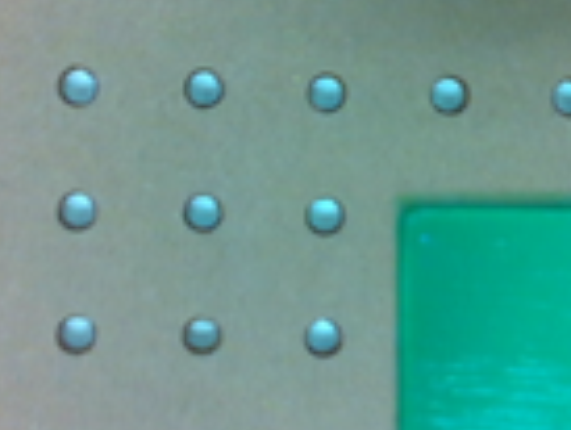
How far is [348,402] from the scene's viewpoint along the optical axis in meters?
0.267

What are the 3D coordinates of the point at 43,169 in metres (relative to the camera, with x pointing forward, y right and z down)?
(0.262, -0.049, -0.009)

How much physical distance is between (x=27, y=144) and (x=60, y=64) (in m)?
0.017

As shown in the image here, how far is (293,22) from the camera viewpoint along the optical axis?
0.851 ft

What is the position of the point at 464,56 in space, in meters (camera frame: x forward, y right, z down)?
(0.260, 0.037, -0.033)

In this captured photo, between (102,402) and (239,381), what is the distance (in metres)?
0.028

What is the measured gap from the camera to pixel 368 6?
25.9cm

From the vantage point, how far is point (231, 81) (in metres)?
0.260

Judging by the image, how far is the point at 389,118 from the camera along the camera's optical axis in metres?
0.261

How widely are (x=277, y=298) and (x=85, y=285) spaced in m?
0.039

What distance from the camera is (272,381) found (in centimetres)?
26.6

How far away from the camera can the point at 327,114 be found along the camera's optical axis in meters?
0.261

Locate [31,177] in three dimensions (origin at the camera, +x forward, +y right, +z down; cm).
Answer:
(26.2, -5.1, -0.8)

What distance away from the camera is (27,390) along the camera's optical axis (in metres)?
0.266

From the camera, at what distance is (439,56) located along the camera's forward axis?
26.0 centimetres

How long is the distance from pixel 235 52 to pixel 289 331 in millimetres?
59
